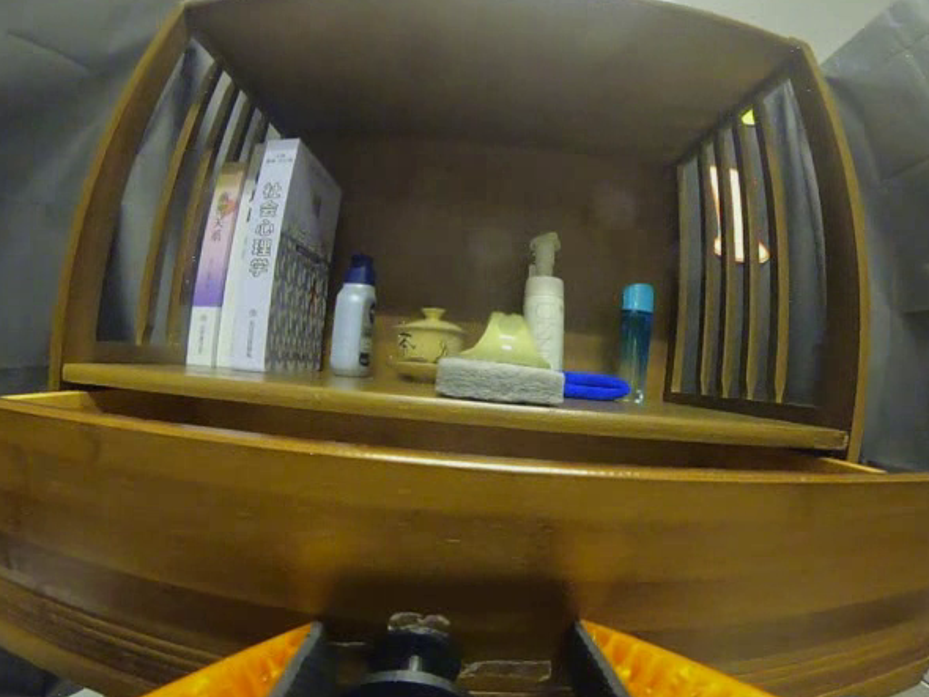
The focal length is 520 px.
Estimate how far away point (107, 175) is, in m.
0.27
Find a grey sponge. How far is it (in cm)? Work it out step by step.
Pixel: (474, 379)
Edges: (437, 375), (562, 388)
Size in the image = √((562 - 437)² + (388 - 375)²) = 126 px
Real size ≈ 7.2 cm
Distance = focal length · real size / size in the image = 520 · 7.2 / 126 = 29.7 cm
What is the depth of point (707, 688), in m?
0.09
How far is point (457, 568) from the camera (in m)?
0.14
